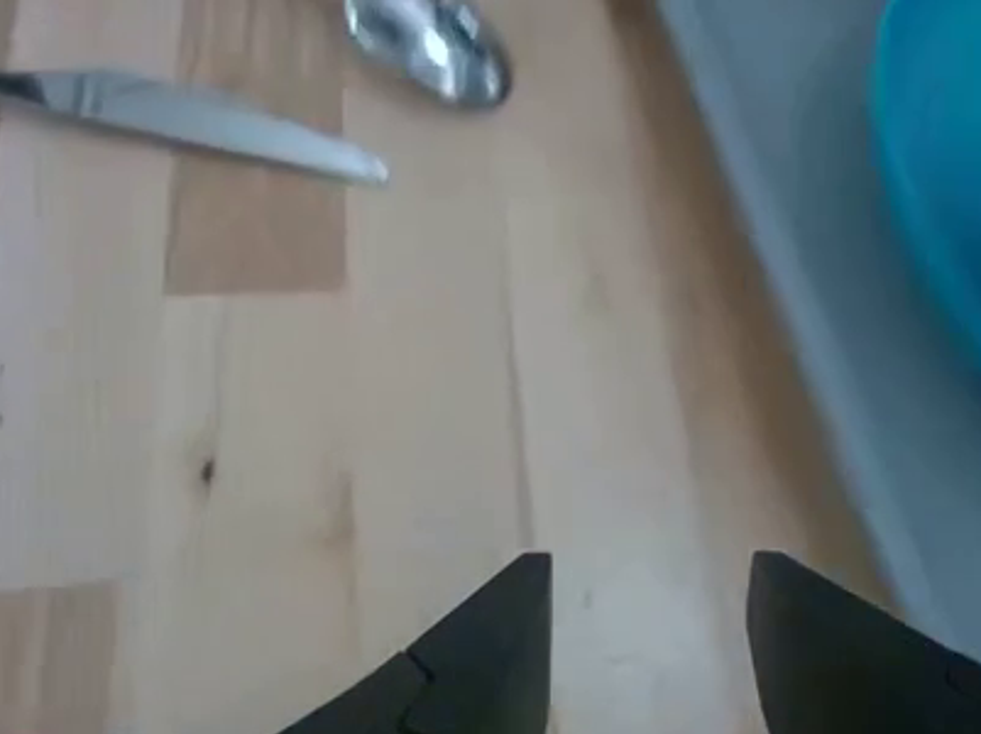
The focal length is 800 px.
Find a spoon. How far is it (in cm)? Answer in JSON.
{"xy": [429, 37], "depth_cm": 23.7}
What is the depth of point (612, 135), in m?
0.247
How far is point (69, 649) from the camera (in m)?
0.169
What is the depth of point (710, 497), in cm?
20.9
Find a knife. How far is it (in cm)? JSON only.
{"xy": [108, 99], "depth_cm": 21.8}
